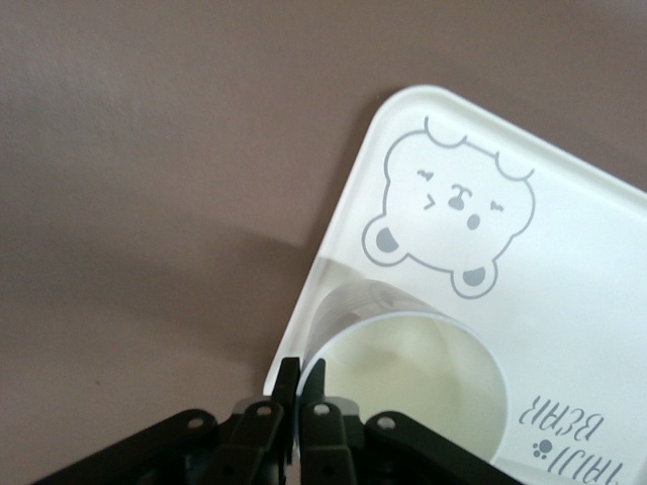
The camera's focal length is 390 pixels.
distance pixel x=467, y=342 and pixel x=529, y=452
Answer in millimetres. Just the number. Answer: 179
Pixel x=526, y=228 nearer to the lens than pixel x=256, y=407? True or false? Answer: False.
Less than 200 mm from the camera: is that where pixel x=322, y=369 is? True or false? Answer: True.
